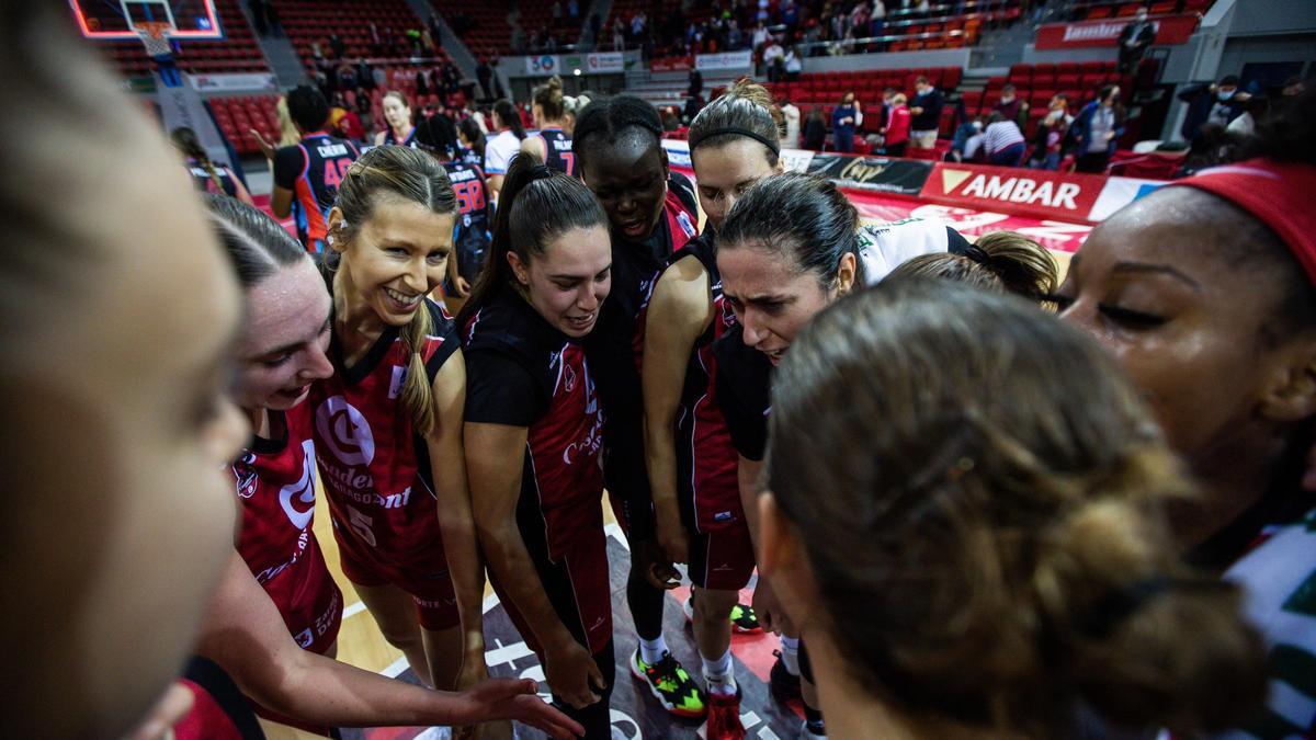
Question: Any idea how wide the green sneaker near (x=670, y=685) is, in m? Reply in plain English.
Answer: 0.10 m wide.

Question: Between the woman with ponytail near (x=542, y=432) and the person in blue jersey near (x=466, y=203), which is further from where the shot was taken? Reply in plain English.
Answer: the person in blue jersey

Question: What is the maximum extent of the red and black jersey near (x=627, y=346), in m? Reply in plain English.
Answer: I'd guess 0.81 m.

